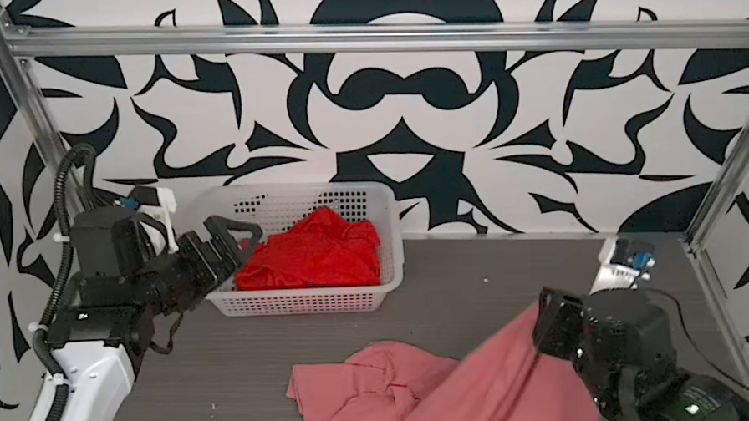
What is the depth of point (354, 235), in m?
1.169
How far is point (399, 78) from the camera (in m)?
1.035
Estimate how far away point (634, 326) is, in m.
0.524
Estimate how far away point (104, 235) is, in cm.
60.3
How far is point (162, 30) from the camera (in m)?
0.953
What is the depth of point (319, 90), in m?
1.054
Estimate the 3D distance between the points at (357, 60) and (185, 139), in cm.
33.6
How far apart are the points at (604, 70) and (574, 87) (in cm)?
5.1
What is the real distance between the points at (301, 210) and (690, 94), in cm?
70.3
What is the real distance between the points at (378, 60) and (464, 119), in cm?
18.6
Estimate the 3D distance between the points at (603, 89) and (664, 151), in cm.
19.4
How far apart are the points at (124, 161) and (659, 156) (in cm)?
96.9
